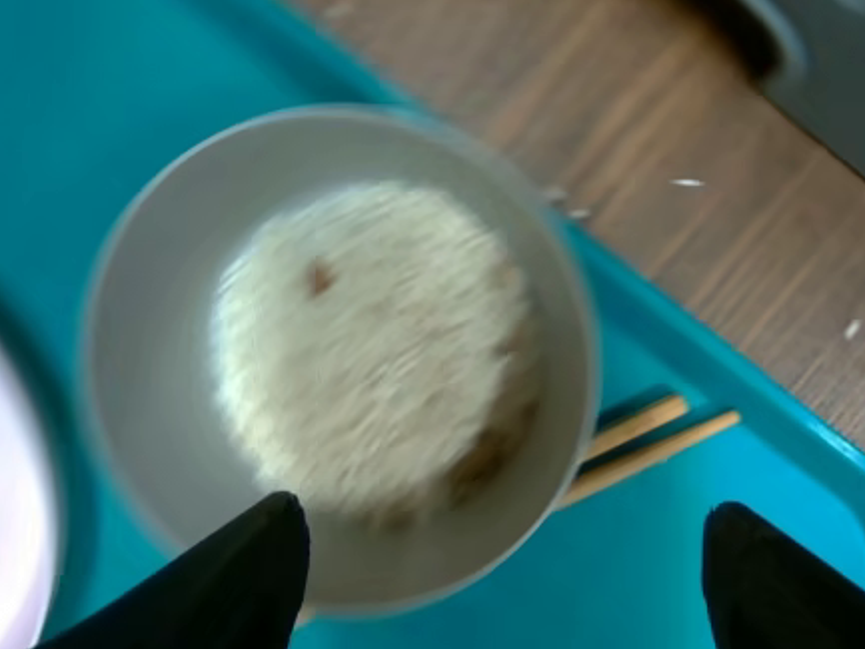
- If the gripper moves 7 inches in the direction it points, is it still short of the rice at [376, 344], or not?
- no
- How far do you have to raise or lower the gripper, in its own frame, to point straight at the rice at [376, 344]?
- It's 0.8 inches down in the gripper's frame.
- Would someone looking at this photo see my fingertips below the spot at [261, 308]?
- Yes.
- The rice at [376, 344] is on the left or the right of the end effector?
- Left, I think.
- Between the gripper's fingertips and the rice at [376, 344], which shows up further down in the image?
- The gripper's fingertips are further down in the image.
